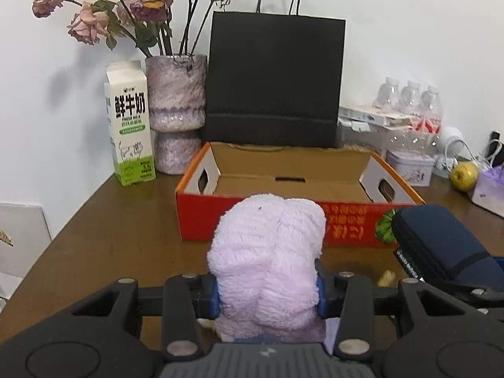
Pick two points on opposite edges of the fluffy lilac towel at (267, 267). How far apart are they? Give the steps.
Actual size ≈ 4.5 cm
Endpoints: (208, 267), (315, 268)
Size in the image = sqrt((315 - 208)^2 + (268 - 267)^2) = 107 px
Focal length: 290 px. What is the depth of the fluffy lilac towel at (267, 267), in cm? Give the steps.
Distance from the camera = focal length * actual size / size in the image = 290 * 4.5 / 107 = 12.2 cm
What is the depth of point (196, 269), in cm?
32.8
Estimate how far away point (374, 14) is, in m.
0.562
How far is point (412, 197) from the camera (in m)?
0.384
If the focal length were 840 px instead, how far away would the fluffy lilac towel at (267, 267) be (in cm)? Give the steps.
Distance from the camera = focal length * actual size / size in the image = 840 * 4.5 / 107 = 35.3 cm
